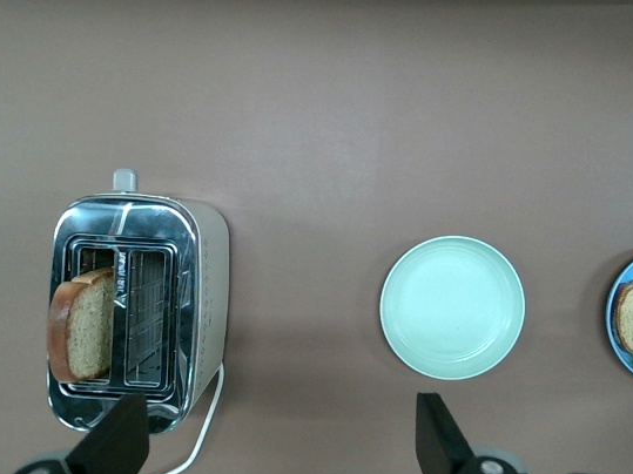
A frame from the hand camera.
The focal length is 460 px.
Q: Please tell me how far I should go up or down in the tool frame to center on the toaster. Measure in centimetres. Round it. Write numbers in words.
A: Two centimetres up.
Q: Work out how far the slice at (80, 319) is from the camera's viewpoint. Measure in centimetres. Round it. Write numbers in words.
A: Forty-three centimetres.
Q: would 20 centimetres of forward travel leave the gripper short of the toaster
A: Yep.
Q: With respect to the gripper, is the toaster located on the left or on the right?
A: Left.
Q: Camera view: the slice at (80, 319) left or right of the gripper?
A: Left.
